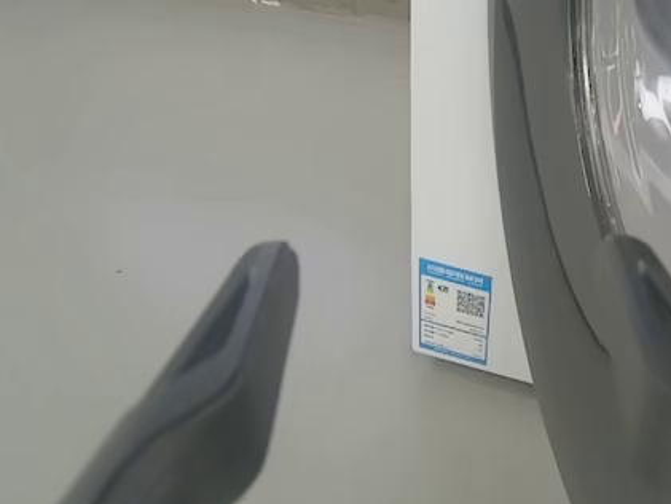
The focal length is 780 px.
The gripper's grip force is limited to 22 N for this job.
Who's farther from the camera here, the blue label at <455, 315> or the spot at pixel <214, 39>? spot at pixel <214, 39>
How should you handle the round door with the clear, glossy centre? Gently, without scratching or knocking it
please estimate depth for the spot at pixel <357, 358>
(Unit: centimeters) 79.4
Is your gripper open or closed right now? Open, with the fingers wide apart
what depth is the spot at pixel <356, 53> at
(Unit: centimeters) 127.4
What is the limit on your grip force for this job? 22 N
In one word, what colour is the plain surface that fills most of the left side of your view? Grey
